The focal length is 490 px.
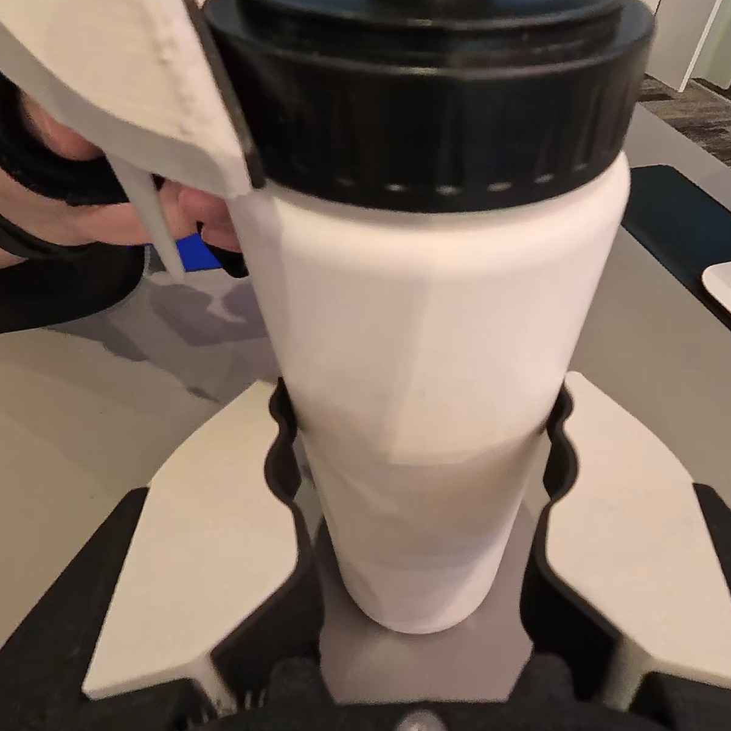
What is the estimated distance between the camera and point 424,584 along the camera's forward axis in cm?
14.9

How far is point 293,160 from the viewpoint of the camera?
6.8 centimetres

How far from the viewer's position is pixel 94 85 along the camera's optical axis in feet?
0.219

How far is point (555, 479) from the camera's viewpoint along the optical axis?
9.8 cm

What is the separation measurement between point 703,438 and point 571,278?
250 mm

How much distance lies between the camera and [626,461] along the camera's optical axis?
3.45 inches

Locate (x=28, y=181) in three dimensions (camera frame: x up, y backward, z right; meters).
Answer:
(0.048, -0.150, -0.088)

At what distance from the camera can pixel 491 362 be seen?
8.2 cm

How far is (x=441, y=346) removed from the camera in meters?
0.078

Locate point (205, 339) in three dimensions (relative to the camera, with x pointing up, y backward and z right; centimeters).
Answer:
(1.4, -32.4, -9.5)

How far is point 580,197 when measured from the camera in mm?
69

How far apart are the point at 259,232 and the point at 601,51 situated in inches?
2.01

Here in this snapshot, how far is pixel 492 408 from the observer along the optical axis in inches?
3.60

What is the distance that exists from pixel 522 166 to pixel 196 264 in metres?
0.342

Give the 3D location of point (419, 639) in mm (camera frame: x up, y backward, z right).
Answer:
(-115, -196, 24)
